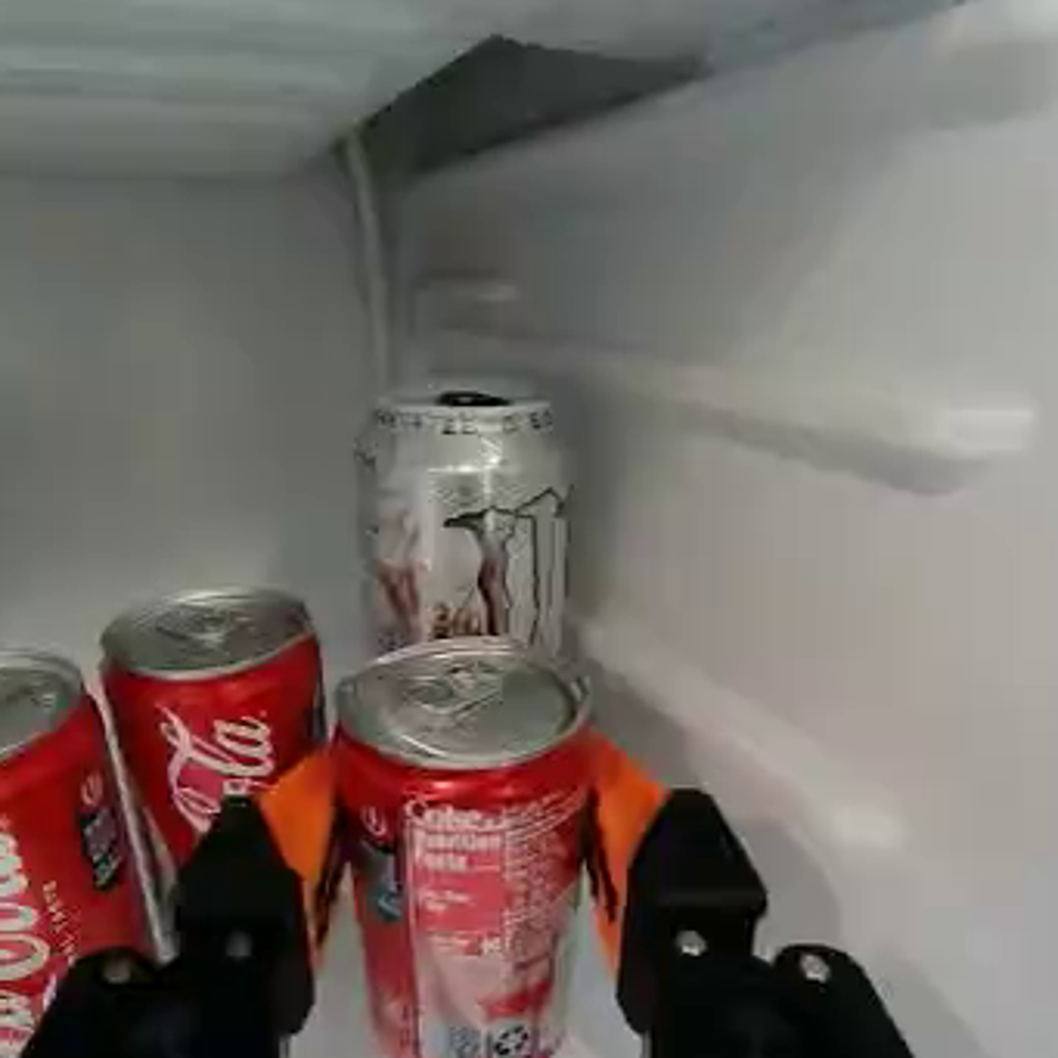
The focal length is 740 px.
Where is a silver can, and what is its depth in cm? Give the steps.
Location: (466, 491)
Opposite edges: (361, 516), (566, 516)
Span in the image = 566 − 361 = 205 px
True span ≈ 5.8 cm
Distance = focal length × true span ÷ span in the image = 740 × 5.8 ÷ 205 = 20.9 cm
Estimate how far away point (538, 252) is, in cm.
23.7
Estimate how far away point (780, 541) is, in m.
0.171
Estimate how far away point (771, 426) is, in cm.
16.7
